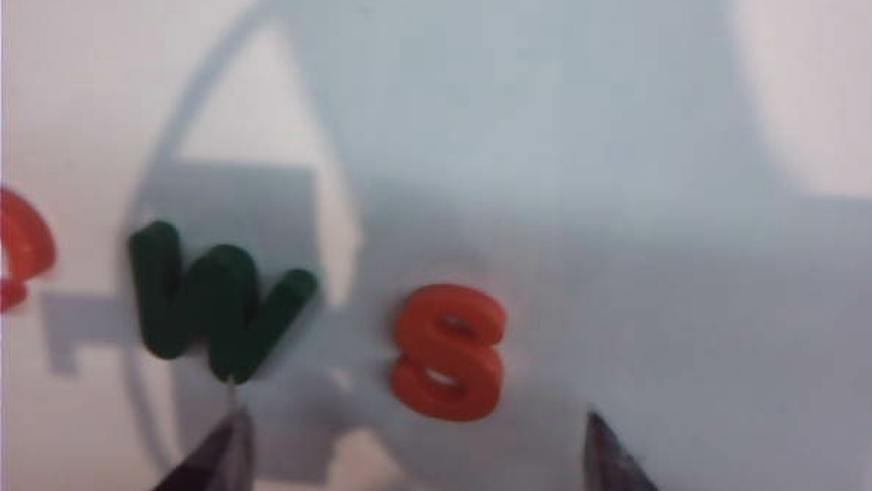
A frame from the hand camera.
Which way is the orange letter @ (448, 328) from the fingertips, left or right, and how far? I need it in centimetres. Return JSON. Count right as positive.

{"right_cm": 0.3}

Along the line the hand is pointing, how far ahead of the fingertips does the orange letter @ (448, 328) lie? I need it in centimetres. Return JSON.

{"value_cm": 2.4}

